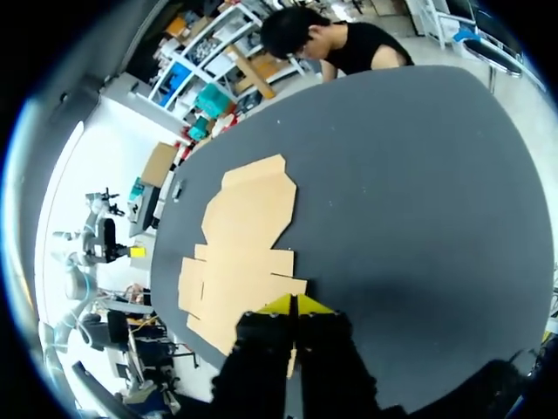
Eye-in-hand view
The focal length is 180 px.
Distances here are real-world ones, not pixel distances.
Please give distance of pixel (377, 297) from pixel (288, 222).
168 mm
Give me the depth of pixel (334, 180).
264 mm
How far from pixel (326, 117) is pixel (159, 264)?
757 mm
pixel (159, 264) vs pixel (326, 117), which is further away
pixel (159, 264)
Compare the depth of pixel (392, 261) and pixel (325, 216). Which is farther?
pixel (325, 216)
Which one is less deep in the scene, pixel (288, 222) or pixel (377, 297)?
pixel (377, 297)
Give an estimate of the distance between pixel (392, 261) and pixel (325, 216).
111 mm
